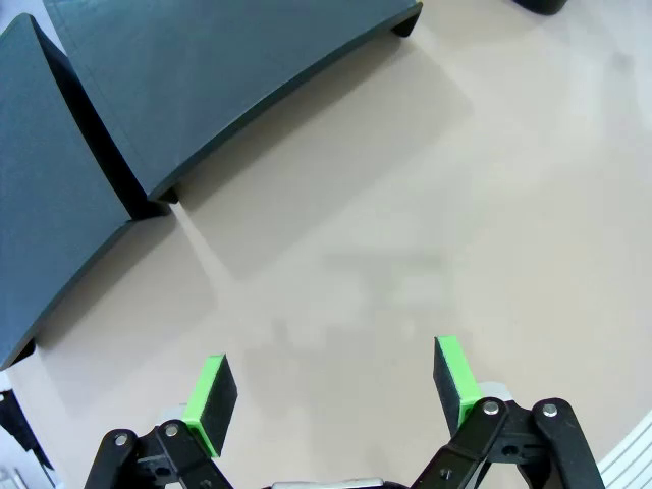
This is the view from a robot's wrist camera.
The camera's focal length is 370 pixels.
**Question:** How far into the scene is point column 41, row 253, counting from the camera? A rough figure will do.
**Answer:** 21 cm.

**Question:** Am I right that point column 46, row 280 is closer to the camera than point column 490, row 65, or not? (yes/no)
**Answer:** Yes.

**Question:** For my depth test, please say which of point column 310, row 161 and point column 182, row 55 is the farther object.
**Answer:** Point column 310, row 161.

